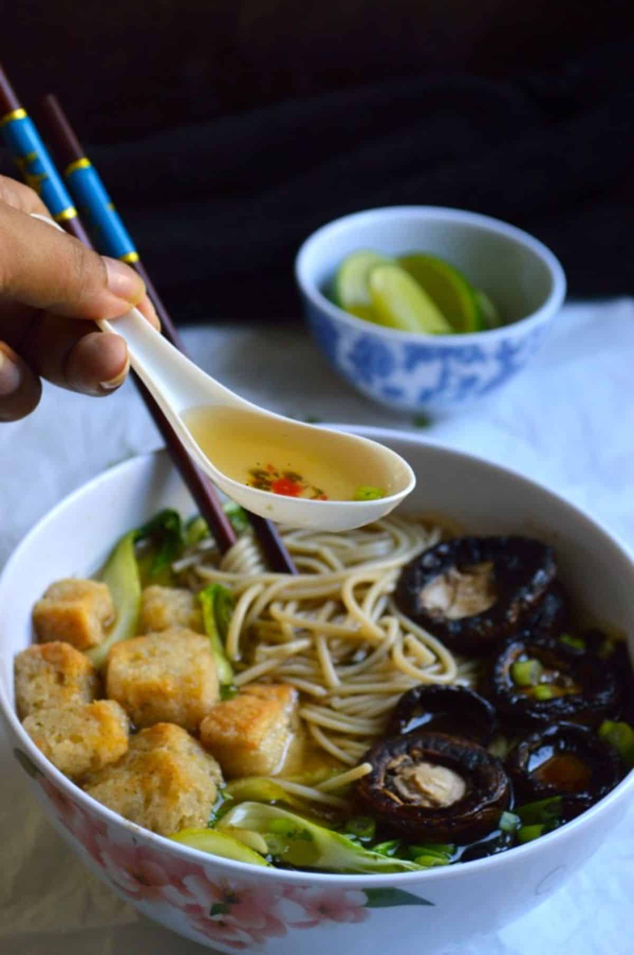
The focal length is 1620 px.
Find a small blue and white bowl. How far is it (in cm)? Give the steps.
Pixel: (432, 354)
Edges: (305, 306), (560, 305)
Apparent size = √((560 - 305)² + (306 - 305)²) = 255 px
Real size ≈ 10.0 cm
Depth = focal length × real size / apparent size = 1620 × 10.0 / 255 = 63.5 cm
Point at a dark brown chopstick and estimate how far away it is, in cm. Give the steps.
Pixel: (77, 156)
Edges: (43, 98), (287, 572)
Apparent size = √((287 - 43)² + (572 - 98)²) = 533 px
Real size ≈ 16.5 cm
Depth = focal length × real size / apparent size = 1620 × 16.5 / 533 = 50.2 cm
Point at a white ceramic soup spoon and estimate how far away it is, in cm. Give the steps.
Pixel: (266, 445)
Edges: (36, 216), (383, 514)
Apparent size = √((383 - 36)² + (514 - 216)²) = 457 px
Real size ≈ 12.7 cm
Depth = focal length × real size / apparent size = 1620 × 12.7 / 457 = 45.0 cm
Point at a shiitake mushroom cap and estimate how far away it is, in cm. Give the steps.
Pixel: (509, 580)
Edges: (400, 608), (555, 568)
Apparent size = √((555 - 400)² + (608 - 568)²) = 160 px
Real size ≈ 5.0 cm
Depth = focal length × real size / apparent size = 1620 × 5.0 / 160 = 50.6 cm
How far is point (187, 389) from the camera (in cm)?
45.9
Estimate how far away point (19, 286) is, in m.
0.42
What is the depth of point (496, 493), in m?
0.53
